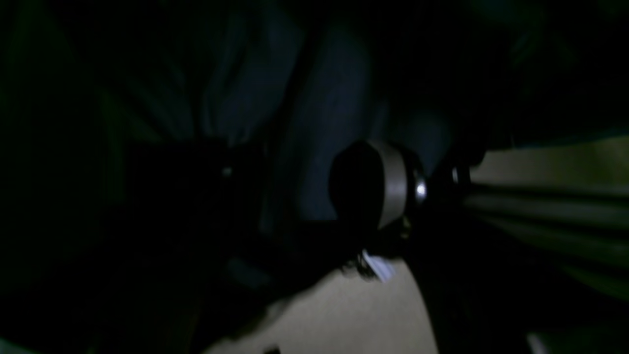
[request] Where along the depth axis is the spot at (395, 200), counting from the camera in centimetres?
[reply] Approximately 7.9 cm.
